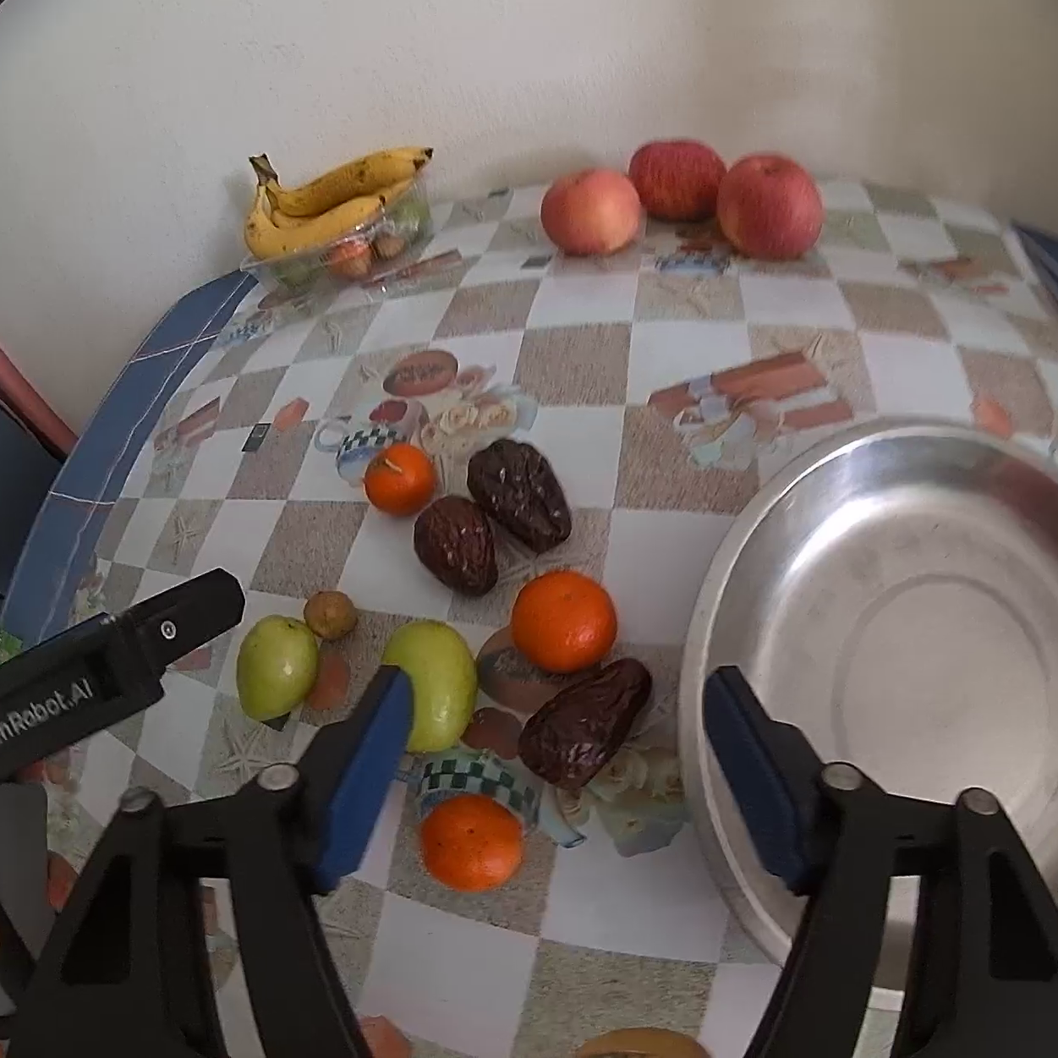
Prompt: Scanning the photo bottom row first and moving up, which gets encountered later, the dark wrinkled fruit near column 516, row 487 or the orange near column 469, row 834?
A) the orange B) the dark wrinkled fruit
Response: B

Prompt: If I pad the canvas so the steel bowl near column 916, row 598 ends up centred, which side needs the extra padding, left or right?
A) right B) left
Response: A

